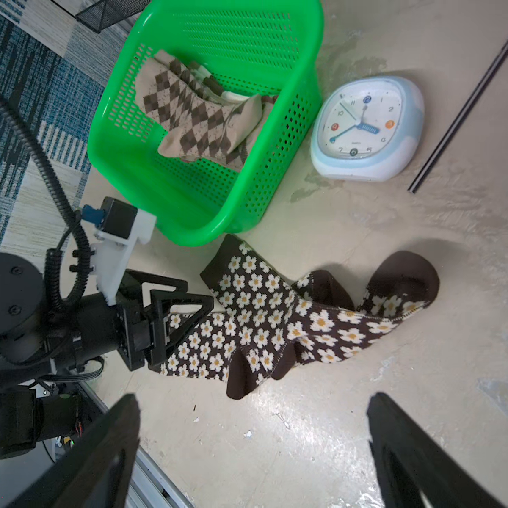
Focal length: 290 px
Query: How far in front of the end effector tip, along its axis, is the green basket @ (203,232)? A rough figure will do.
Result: 0.20 m.
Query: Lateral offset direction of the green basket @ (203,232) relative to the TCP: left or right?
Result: Left.
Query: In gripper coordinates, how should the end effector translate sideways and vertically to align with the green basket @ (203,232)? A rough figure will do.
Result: Left by 0.05 m, down by 0.02 m.
